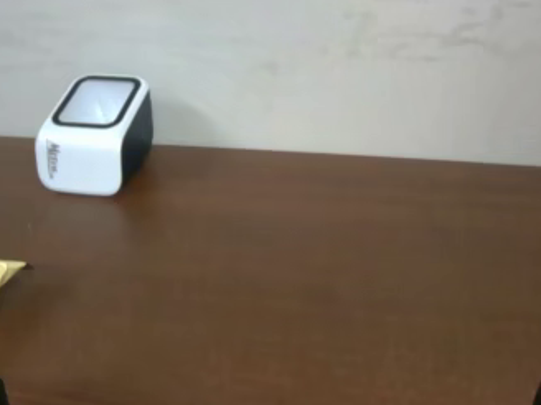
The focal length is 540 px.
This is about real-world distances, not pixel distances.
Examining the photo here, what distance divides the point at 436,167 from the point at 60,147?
399 millimetres

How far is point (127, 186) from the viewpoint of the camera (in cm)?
55.5

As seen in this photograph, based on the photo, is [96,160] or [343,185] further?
[343,185]

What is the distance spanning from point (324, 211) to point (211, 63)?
221 mm

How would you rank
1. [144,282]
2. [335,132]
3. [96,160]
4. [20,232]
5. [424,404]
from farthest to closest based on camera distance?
[335,132]
[96,160]
[20,232]
[144,282]
[424,404]

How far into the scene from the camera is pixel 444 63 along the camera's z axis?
0.567m

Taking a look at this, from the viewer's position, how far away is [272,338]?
357 mm

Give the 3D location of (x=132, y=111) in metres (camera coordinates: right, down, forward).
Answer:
(-0.139, -0.092, 0.540)

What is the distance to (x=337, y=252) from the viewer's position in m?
0.450

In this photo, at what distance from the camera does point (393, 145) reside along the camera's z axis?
61.8cm

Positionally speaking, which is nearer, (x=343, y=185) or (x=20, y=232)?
(x=20, y=232)

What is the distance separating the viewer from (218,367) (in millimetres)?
333

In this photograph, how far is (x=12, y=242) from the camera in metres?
0.460

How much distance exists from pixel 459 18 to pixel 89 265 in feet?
1.408

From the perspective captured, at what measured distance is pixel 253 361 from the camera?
1.111 feet

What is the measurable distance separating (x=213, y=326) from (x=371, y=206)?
223 mm

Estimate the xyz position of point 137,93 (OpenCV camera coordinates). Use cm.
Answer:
(-13.9, -11.4, 56.0)

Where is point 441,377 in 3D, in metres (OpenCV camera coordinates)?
(0.105, 0.108, 0.328)

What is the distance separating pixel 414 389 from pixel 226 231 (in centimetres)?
22.1

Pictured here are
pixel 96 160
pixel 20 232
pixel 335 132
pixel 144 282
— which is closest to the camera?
pixel 144 282

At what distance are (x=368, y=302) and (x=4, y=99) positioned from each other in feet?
1.705

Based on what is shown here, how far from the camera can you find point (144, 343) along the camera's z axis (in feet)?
1.154
